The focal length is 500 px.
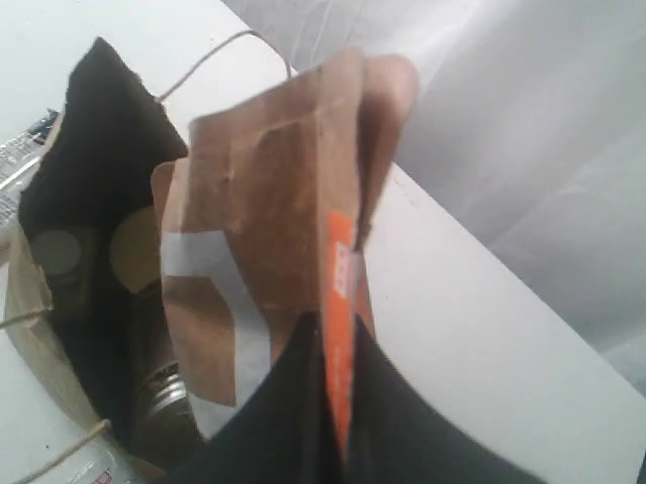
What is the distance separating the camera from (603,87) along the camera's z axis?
611 mm

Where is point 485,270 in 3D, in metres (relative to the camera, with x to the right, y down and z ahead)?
(0.240, 0.074, 0.735)

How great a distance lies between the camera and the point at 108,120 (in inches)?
14.95

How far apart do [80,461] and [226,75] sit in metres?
0.538

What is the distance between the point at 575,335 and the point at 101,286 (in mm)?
653

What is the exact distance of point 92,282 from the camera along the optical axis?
1.316 feet

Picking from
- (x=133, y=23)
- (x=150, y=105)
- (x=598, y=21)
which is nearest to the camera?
(x=150, y=105)

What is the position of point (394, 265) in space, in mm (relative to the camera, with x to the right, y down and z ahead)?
(99, 63, 685)

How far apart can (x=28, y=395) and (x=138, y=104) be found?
0.979ft

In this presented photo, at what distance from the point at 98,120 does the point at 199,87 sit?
373 millimetres

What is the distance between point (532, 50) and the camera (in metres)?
0.640

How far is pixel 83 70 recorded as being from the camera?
0.340m

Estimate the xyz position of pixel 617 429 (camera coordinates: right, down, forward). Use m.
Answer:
(0.398, 0.282, 0.677)

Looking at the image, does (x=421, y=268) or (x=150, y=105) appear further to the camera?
(x=421, y=268)

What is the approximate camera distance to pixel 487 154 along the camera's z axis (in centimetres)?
76.4

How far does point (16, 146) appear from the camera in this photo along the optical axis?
22.44 inches

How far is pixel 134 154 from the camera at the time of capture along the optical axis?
0.411m

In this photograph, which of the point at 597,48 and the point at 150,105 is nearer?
the point at 150,105

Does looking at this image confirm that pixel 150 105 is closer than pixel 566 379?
Yes

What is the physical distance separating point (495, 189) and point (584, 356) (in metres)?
0.275

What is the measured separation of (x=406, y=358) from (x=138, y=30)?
1.963ft

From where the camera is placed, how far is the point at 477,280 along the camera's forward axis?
0.722 meters

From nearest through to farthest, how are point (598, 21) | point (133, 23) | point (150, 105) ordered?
point (150, 105) → point (598, 21) → point (133, 23)
